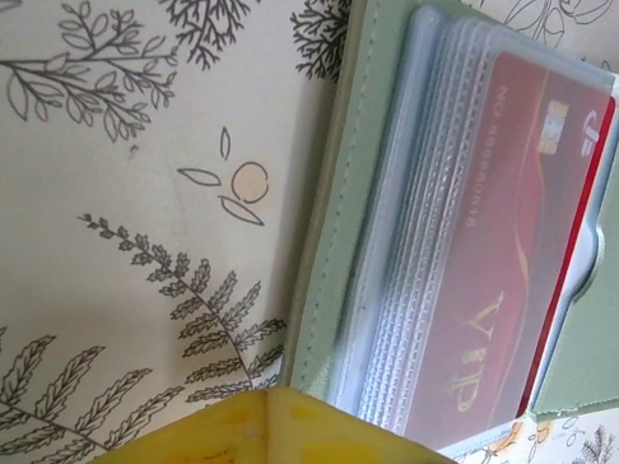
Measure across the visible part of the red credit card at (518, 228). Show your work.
Real size ≈ 8.9 cm
Opposite edges: (468, 437), (557, 73)
Size in the image = sqrt((557 - 468)^2 + (437 - 73)^2) = 375 px
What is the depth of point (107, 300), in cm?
7.7
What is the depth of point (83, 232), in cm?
7.2
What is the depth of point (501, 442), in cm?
16.4
